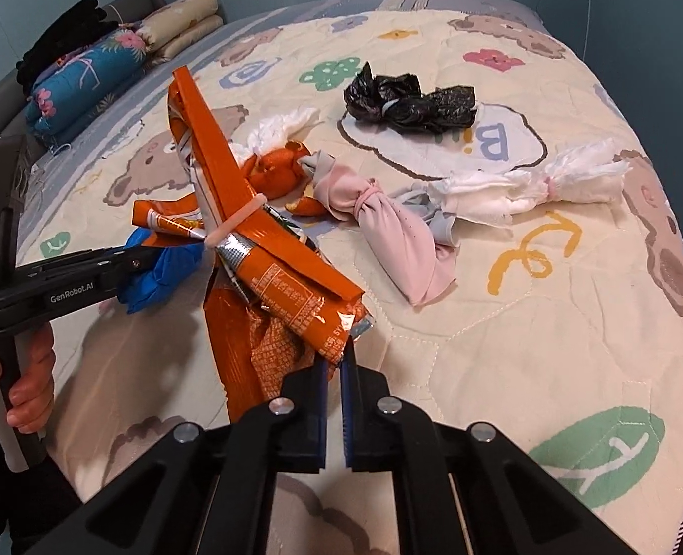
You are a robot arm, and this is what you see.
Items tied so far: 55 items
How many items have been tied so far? 55 items
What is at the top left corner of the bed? It is a pile of folded or rolled fabrics, including a blue floral one.
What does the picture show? Grippers are working over a bed with a patterned quilt, where several knotted or tied bags, wrappers and cloths are lying.
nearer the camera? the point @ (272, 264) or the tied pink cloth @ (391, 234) The point @ (272, 264).
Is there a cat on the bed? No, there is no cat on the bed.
